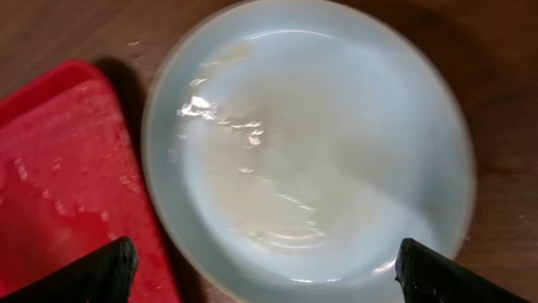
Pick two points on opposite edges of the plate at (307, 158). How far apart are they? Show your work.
True span ≈ 18.8 cm
Edge pixels: (143, 151), (470, 151)
Span in pixels = 470 − 143 = 327 px
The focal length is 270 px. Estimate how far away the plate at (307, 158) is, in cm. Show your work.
Depth = focal length × true span ÷ span in pixels = 270 × 18.8 ÷ 327 = 15.5 cm
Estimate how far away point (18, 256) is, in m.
0.342
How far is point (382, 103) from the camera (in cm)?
14.6
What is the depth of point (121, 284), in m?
0.086
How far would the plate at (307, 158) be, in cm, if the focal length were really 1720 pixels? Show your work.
Depth = focal length × true span ÷ span in pixels = 1720 × 18.8 ÷ 327 = 98.9 cm
